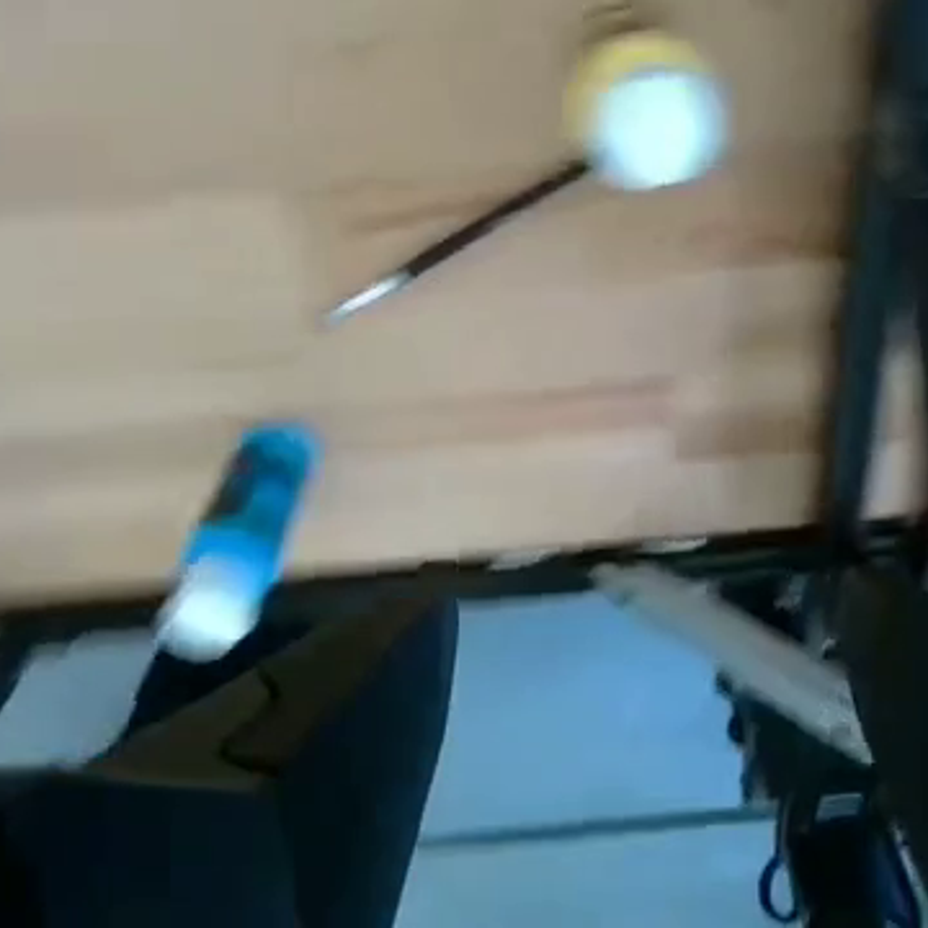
Q1. Which way does the yellow-lidded pot at 645,117 travel if it's shoved outward, away from the photo's middle, left or right?
A1. right

Q2. With columns numbered from the left edge, is the column shift that would bring the yellow-lidded pot at 645,117 to the centre positive or negative?
A2. negative

